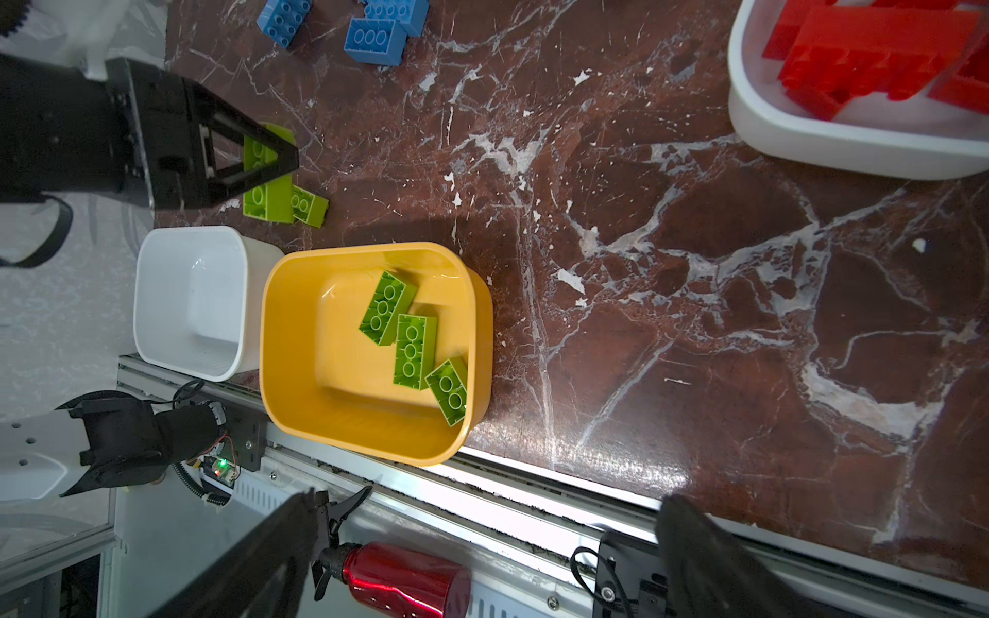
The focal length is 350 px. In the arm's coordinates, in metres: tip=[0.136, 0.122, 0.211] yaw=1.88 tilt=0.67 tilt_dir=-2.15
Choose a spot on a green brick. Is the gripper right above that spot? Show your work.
Green brick: at (393, 292)
Going straight down, the gripper lands at: (593, 385)
Offset right in the picture ~ -0.186 m
Offset up in the picture ~ 0.076 m
Picture right, in the arm's axes = (cos(yaw), sin(yaw)) = (cos(1.88), sin(1.88)) = (-0.304, 0.953)
Picture up, in the arm's axes = (-sin(yaw), cos(yaw)) = (-0.953, -0.304)
Move = offset right * picture right + offset up * picture up = -0.186 * (-0.304, 0.953) + 0.076 * (-0.953, -0.304) = (-0.016, -0.200) m
Goal = tip + move = (0.136, 0.122) + (-0.016, -0.200) = (0.120, -0.078) m
Distance to move = sqrt((-0.016)**2 + (-0.200)**2) = 0.201 m
Lined up (within 0.02 m)? 0.201 >= 0.02, so no
